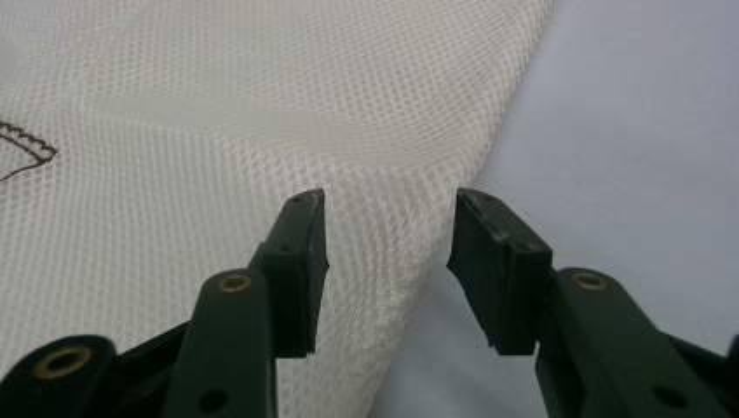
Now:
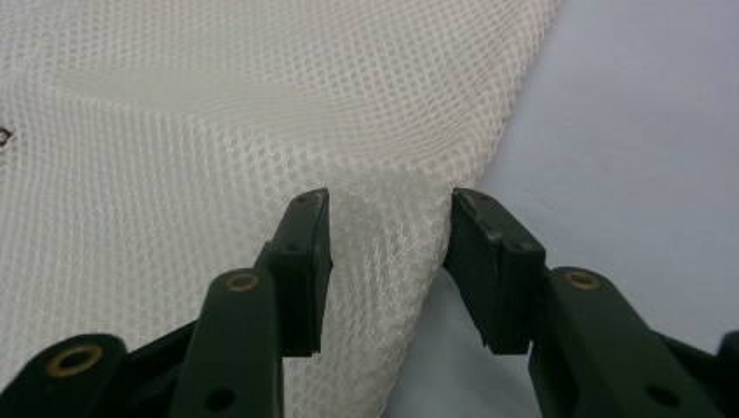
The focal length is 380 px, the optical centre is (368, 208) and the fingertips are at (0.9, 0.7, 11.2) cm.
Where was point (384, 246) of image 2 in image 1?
[383, 248]
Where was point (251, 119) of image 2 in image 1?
[269, 135]
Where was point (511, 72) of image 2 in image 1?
[496, 97]
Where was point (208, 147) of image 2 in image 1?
[231, 159]
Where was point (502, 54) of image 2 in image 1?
[488, 83]
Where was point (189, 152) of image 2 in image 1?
[214, 164]
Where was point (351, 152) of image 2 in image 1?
[355, 160]
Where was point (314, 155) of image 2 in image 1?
[323, 163]
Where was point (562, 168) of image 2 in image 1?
[540, 182]
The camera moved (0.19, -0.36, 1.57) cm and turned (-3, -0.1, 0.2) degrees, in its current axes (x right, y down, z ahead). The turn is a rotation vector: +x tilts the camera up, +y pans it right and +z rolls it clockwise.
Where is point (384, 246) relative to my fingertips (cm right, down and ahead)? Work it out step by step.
Same point in image 1: (383, 248)
Lens distortion: small
Corrected for the turn = (383, 248) rotated by (3, 0.1, -0.2) degrees = (384, 228)
Disparity in y = 228 - 246 = -18 px
Pixels from centre = 228 - 208 = 20 px
Depth = (focal length * move down - pixels from centre * move ahead) / disparity = (380 * (-0.36) - 20 * 1.57) / (-18) = (-136.8 - 31.4) / (-18) = -168.2 / (-18) = 9.3 cm
Right of the camera = (x - centre x) * depth / focal length = (384 - 368) * 9.3 / 380 = 0.4 cm
Down from the camera = (y - centre y) * depth / focal length = (246 - 208) * 9.3 / 380 = 0.9 cm
Offset = (right, down, depth) - fingertips = (0.4, 0.9, 9.3) - (0.9, 0.7, 11.2) = (-0.5, 0.2, -1.9) cm
Between the fingers? yes
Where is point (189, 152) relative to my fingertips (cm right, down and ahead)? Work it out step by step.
Same point in image 1: (214, 164)
Lens distortion: small
Corrected for the turn = (214, 164) rotated by (3, 0.1, -0.2) degrees = (213, 144)
Disparity in x = 213 - 189 = 24 px
Pixels from centre = 213 - 368 = -155 px
Depth = (focal length * move right - pixels from centre * move ahead) / disparity = (380 * 0.19 - (-155) * 1.57) / 24 = (72.2 - (-243.35)) / 24 = 315.55 / 24 = 13.1 cm
Right of the camera = (x - centre x) * depth / focal length = (189 - 368) * 13.1 / 380 = -6.2 cm
Down from the camera = (y - centre y) * depth / focal length = (152 - 208) * 13.1 / 380 = -1.9 cm
Offset = (right, down, depth) - fingertips = (-6.2, -1.9, 13.1) - (0.9, 0.7, 11.2) = (-7.1, -2.6, 1.9) cm
Between the fingers? no
